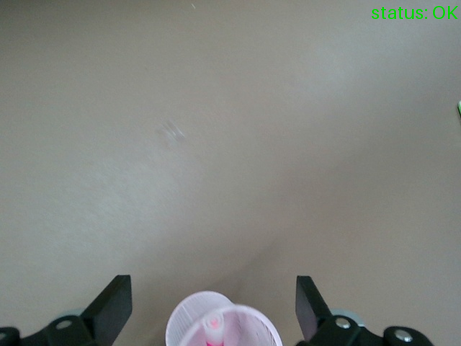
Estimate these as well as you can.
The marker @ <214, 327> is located 100 millimeters from the end effector's fingertips.
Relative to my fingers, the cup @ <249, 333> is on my right.
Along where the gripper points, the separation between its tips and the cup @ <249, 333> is 67 millimeters.
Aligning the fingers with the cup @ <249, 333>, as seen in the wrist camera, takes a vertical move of 79 millimeters down.
